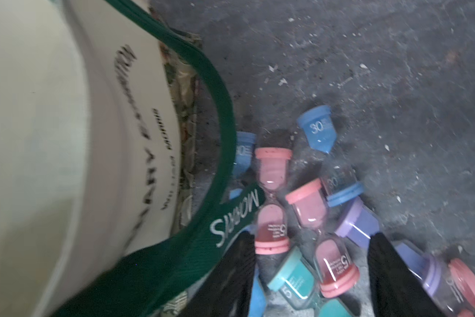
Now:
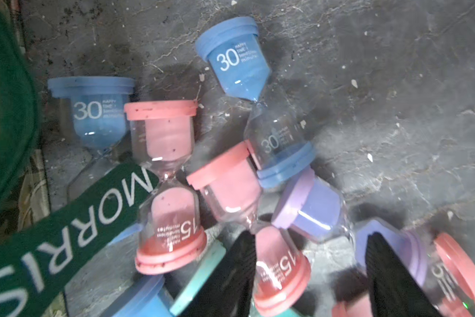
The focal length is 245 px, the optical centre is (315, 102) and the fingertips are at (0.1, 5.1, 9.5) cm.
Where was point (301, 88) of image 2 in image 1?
[352, 148]
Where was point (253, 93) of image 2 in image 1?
[326, 148]
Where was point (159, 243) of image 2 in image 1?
[268, 234]
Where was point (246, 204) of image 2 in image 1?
[318, 217]
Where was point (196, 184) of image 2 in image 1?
[288, 201]
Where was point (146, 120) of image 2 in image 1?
[266, 159]
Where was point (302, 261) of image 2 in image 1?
[353, 266]
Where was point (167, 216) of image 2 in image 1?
[268, 222]
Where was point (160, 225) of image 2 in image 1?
[267, 225]
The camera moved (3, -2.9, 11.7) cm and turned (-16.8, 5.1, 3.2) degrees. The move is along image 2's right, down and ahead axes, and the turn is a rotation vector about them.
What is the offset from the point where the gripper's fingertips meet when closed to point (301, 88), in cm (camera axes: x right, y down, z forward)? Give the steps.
Match in image 1: (352, 148)
Lens distortion: small
With the camera's turn undone = (352, 148) rotated by (16.8, -5.1, -3.2) degrees = (330, 74)
Disparity in x = 330 - 301 = 29 px
Pixels from centre = 330 - 315 = 15 px
Depth = (focal length × move right - pixels from centre × move ahead) / disparity = (245 × 3 - 15 × 11.7) / 29 = (735 - 175.5) / 29 = 559.5 / 29 = 19.3 cm
Right of the camera = (x - centre x) × depth / focal length = (301 - 315) × 19.3 / 245 = -1.1 cm
Down from the camera = (y - centre y) × depth / focal length = (88 - 102) × 19.3 / 245 = -1.1 cm
From the fingertips = (right, down, depth) - fingertips = (-1.1, -1.1, 19.3) - (0.1, 5.1, 9.5) = (-1.2, -6.2, 9.8) cm
Between the fingers? no
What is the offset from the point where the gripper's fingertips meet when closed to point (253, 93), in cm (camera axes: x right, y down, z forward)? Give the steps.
Match in image 1: (326, 148)
Lens distortion: small
With the camera's turn undone = (326, 148) rotated by (16.8, -5.1, -3.2) degrees = (305, 75)
Disparity in x = 305 - 253 = 52 px
Pixels from centre = 305 - 315 = -10 px
Depth = (focal length × move right - pixels from centre × move ahead) / disparity = (245 × 3 - (-10) × 11.7) / 52 = (735 - (-117)) / 52 = 852 / 52 = 16.4 cm
Right of the camera = (x - centre x) × depth / focal length = (253 - 315) × 16.4 / 245 = -4.2 cm
Down from the camera = (y - centre y) × depth / focal length = (93 - 102) × 16.4 / 245 = -0.6 cm
From the fingertips = (right, down, depth) - fingertips = (-4.2, -0.6, 16.4) - (0.1, 5.1, 9.5) = (-4.3, -5.7, 6.9) cm
Between the fingers? no
